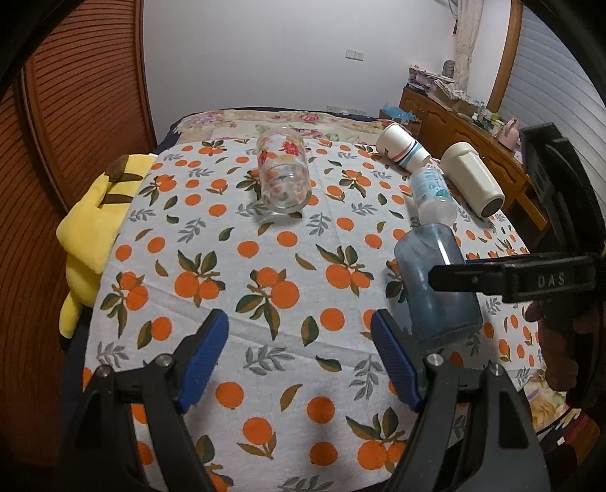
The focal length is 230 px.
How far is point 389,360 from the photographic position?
3.49 inches

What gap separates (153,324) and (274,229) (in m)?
0.154

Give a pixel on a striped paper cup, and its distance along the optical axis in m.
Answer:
[402,148], 0.347 m

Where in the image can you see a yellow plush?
(95,231)

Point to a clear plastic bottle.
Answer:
(432, 193)

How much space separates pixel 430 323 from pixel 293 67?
85.81 inches

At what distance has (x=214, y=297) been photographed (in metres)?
0.188

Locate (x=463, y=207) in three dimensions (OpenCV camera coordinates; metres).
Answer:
(0.296, -0.080, 0.342)

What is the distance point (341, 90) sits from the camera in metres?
1.796

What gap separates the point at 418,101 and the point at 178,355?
7.922ft

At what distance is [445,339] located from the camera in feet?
0.498

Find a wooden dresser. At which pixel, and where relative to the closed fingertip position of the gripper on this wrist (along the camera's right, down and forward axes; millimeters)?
(466, 125), offset (1218, -964, 1068)

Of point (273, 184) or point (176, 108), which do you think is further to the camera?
point (176, 108)

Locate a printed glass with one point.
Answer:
[282, 174]

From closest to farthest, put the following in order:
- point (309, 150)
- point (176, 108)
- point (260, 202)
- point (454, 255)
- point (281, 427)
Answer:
point (281, 427), point (454, 255), point (260, 202), point (309, 150), point (176, 108)

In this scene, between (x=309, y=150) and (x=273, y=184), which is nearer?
(x=273, y=184)

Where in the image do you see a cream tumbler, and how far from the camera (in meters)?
[474, 180], 0.311 meters

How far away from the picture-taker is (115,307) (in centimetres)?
16.1

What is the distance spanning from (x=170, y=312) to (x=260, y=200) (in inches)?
6.43

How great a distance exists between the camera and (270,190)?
231 millimetres

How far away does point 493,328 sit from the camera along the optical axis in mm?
197

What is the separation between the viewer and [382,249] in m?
0.249

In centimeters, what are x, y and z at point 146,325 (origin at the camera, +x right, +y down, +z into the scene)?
(-13.1, 6.3, 15.9)
